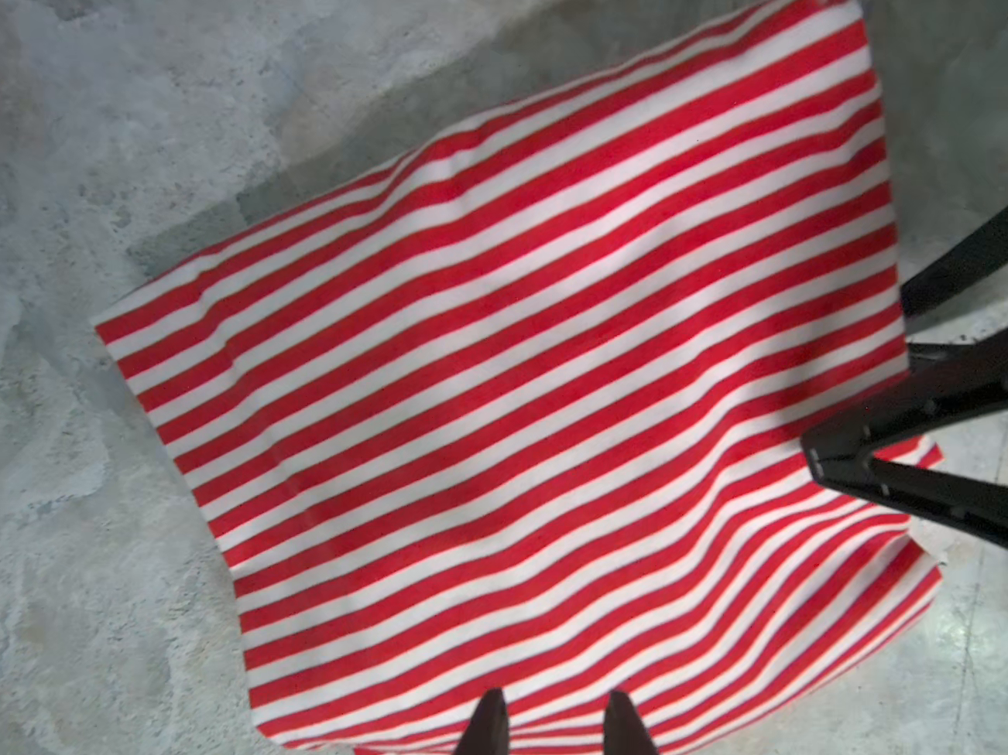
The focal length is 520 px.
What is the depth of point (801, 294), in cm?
14.3
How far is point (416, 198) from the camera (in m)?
0.13
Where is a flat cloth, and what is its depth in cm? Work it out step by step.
Location: (505, 387)
Edge pixels: (232, 579), (899, 301)
Size in pixels = sqrt((899 - 232)**2 + (579 - 301)**2) = 723 px
Real size ~ 20.7 cm
Depth = focal length * real size / size in pixels = 520 * 20.7 / 723 = 14.9 cm
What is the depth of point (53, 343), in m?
0.16
